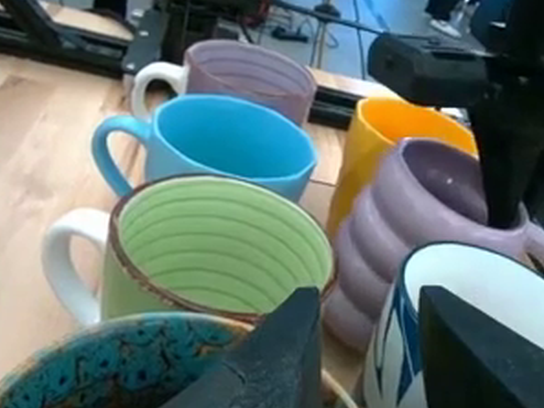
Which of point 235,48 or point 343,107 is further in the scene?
point 343,107

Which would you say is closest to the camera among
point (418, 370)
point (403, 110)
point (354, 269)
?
point (418, 370)

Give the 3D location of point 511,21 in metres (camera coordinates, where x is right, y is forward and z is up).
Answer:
(0.112, 0.266, 0.085)

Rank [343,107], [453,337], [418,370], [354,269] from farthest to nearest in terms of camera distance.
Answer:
1. [343,107]
2. [354,269]
3. [418,370]
4. [453,337]

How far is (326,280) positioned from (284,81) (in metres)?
0.204

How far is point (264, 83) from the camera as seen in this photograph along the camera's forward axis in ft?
1.322

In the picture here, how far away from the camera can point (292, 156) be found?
0.340 meters

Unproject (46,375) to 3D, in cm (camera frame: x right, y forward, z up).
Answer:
(-5.9, 16.1, -4.5)

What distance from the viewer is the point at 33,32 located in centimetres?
64.1

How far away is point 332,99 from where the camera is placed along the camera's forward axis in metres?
0.738

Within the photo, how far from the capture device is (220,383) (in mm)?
69

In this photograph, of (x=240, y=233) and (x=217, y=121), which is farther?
(x=217, y=121)

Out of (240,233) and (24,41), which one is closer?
(240,233)

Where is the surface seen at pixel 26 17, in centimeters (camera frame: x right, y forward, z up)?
(-25.0, 63.2, 19.2)

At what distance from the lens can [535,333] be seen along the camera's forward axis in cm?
23.9

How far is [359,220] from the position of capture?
29.3 cm

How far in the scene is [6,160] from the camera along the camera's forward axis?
0.496 metres

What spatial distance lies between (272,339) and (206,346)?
0.368 ft

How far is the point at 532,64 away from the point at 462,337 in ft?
0.706

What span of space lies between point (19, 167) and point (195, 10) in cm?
25.8

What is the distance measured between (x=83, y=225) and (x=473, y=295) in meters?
0.168

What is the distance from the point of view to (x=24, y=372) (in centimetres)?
15.3

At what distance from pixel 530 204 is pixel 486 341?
250 millimetres
